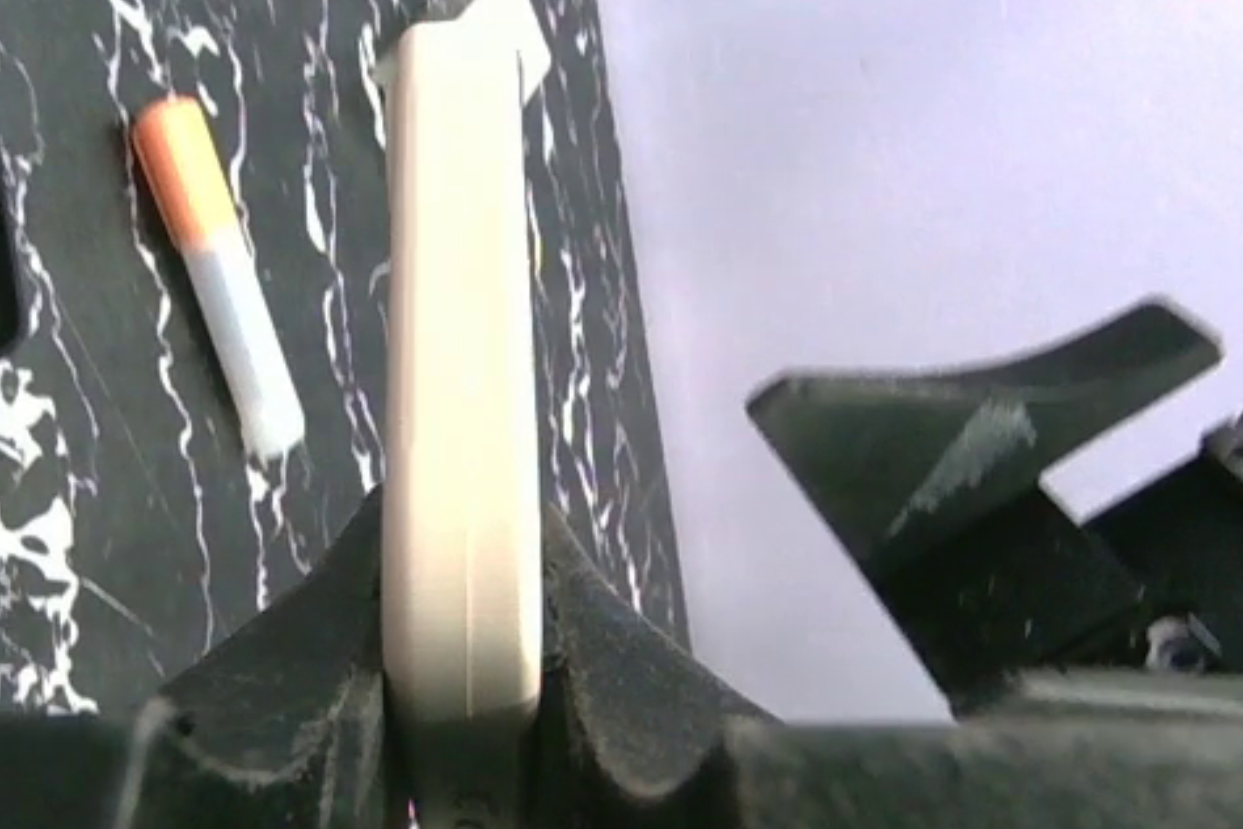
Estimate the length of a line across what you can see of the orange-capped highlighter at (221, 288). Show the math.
Physical span ≈ 11.7 cm
Edges: (160, 103), (277, 454)
Apparent span = √((277 - 160)² + (454 - 103)²) = 370 px
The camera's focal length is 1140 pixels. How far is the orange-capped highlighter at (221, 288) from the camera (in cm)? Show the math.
Distance = focal length · physical span / apparent span = 1140 · 11.7 / 370 = 36.0 cm
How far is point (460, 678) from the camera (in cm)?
9.1
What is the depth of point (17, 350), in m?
0.303
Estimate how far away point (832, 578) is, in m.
0.726
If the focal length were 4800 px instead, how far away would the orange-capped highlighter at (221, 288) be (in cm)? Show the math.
Distance = focal length · physical span / apparent span = 4800 · 11.7 / 370 = 151.8 cm
